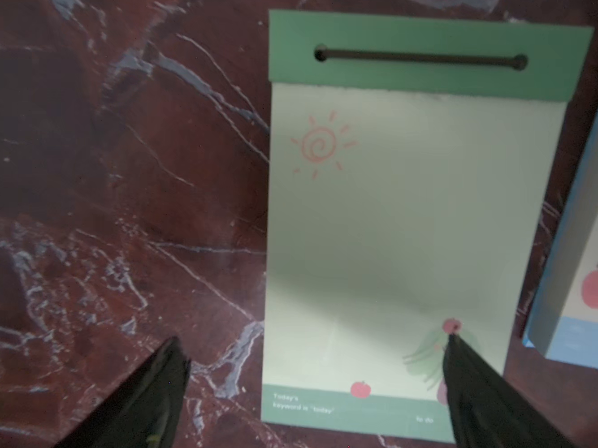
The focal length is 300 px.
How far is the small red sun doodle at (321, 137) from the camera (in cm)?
9.2
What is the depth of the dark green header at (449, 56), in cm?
8.8
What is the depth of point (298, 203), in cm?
10.4
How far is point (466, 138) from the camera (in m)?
0.097
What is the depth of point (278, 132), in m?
0.098
